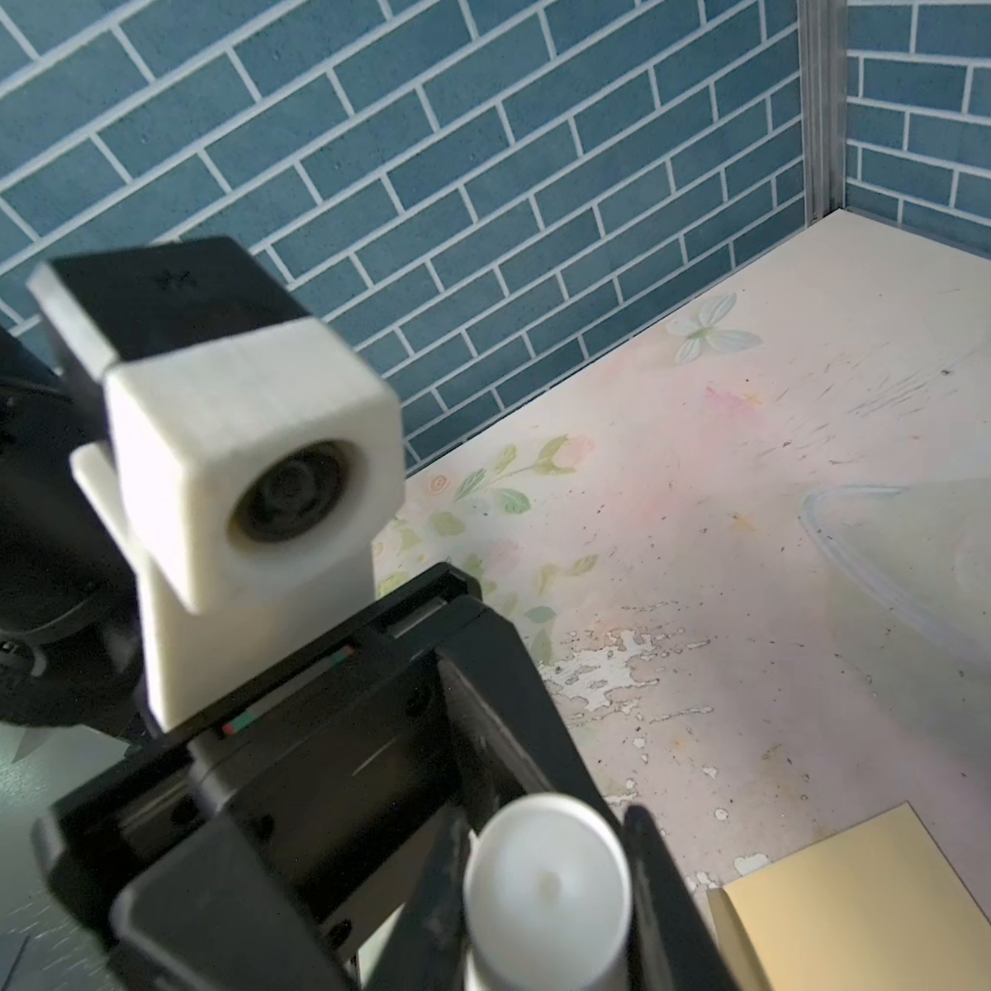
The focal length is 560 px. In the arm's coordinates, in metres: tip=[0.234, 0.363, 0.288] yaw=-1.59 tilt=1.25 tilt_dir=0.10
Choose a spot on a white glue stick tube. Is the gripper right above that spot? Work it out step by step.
White glue stick tube: pixel (545, 872)
Going straight down, the gripper lands at: (533, 839)
Gap right in the image ≈ 0.007 m
Gap up in the image ≈ -0.008 m
Image right, in the arm's axes = (cos(yaw), sin(yaw)) = (cos(-1.59), sin(-1.59)) = (-0.019, -1.000)
Image up, in the arm's axes = (-sin(yaw), cos(yaw)) = (1.000, -0.019)
Move = gap right · image right + gap up · image up = 0.007 · (-0.019, -1.000) + (-0.008) · (1.000, -0.019) = (-0.008, -0.007) m
Target = tip + move = (0.234, 0.363) + (-0.008, -0.007) = (0.226, 0.356) m
Distance to move = √((-0.008)² + (-0.007)²) = 0.011 m
Lined up (within 0.02 m)? 0.011 < 0.02, so yes
